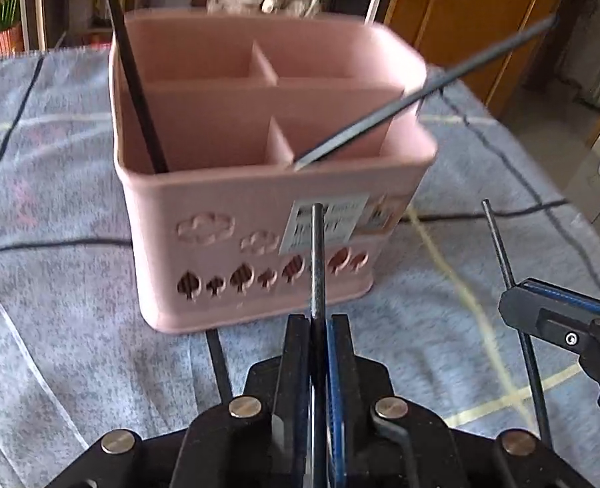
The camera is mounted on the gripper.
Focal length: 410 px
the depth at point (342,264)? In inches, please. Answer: 9.2 in
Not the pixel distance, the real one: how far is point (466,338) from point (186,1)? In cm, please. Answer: 139.9 cm
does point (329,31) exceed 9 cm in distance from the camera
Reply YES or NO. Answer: YES
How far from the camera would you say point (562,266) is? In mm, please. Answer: 308 mm
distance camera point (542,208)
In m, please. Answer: 0.360 m
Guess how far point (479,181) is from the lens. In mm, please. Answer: 368 mm
